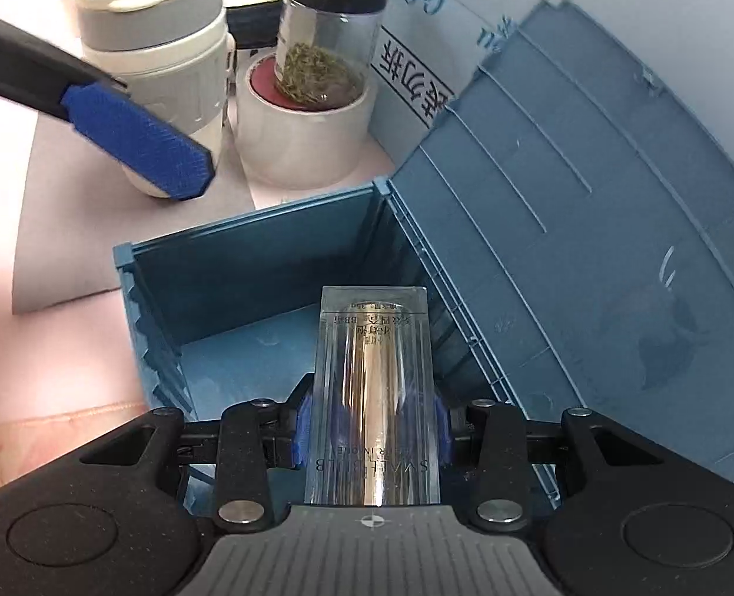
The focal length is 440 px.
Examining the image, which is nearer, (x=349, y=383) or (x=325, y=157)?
(x=349, y=383)

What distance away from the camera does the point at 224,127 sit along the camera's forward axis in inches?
11.60

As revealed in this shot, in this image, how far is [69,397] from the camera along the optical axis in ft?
0.623

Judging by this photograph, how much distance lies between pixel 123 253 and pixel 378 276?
109 mm

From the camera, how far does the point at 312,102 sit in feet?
0.789

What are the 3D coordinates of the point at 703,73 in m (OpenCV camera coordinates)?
(0.115, -0.075, 0.102)

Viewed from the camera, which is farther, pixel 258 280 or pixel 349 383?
pixel 258 280

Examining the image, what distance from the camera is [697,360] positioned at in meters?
0.092

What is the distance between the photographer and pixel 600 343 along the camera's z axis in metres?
0.114

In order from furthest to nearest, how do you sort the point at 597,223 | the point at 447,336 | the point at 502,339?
1. the point at 447,336
2. the point at 502,339
3. the point at 597,223

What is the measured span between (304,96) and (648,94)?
19.4 cm

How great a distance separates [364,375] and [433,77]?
19.2 centimetres

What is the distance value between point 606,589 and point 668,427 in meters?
0.082

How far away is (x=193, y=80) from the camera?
0.610 feet

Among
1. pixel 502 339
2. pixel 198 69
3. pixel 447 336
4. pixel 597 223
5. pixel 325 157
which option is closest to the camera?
pixel 597 223

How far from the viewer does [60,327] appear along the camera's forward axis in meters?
0.206

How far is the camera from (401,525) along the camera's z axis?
0.056m

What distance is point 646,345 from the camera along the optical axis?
0.103 m

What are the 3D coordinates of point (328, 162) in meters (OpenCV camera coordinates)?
(-0.025, -0.086, 0.271)

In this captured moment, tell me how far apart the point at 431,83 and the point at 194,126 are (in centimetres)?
14.0

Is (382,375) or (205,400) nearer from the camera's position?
(382,375)

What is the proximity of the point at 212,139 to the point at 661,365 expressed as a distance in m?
0.246

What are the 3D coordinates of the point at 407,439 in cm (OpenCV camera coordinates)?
(1.1, 3.8, 11.3)
